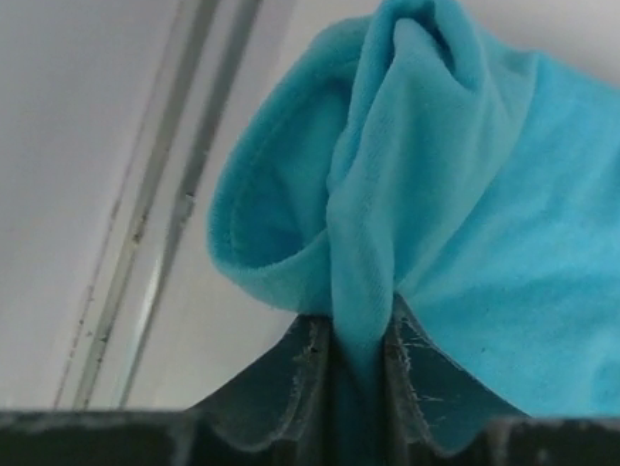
Distance from camera: which is greater, the point at <358, 128> or the point at <612, 60>? Answer in JSON.
=> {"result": "point at <612, 60>"}
How far would I have to move to get from the point at <187, 129> to the point at <612, 60> in a straight line, in mm? Answer in JSON.
=> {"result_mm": 167}
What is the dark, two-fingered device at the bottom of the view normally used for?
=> Gripping and holding objects
I'd like to know how much farther the point at <187, 129> is than the point at <246, 245> from where the camera is. I need it in mm. Answer in JSON.
=> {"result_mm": 129}
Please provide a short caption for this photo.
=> A robotic gripper grasps a folded teal cloth above a pale surface.
Could you estimate how far the point at <528, 358> is from the camera, in mm? Answer in JSON.
=> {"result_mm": 176}
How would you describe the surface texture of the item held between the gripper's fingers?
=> Soft and folded
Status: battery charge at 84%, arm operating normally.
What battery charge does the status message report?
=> The status message reports a battery charge of 84%.
